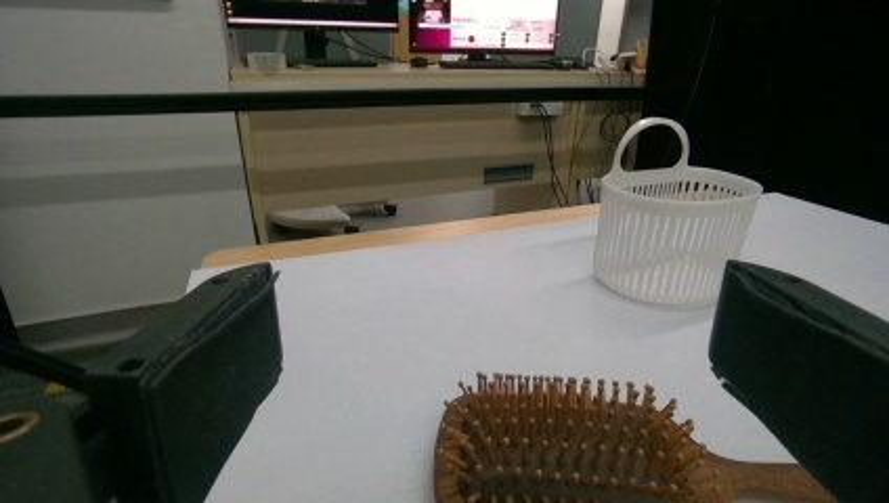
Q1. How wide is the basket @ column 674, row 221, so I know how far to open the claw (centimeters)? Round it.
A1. 12 cm.

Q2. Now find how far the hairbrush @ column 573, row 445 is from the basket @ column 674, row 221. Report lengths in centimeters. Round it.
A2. 20 cm.

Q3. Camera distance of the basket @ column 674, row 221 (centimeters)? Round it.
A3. 34 cm.

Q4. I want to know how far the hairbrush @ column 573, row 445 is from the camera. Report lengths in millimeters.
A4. 225 mm.

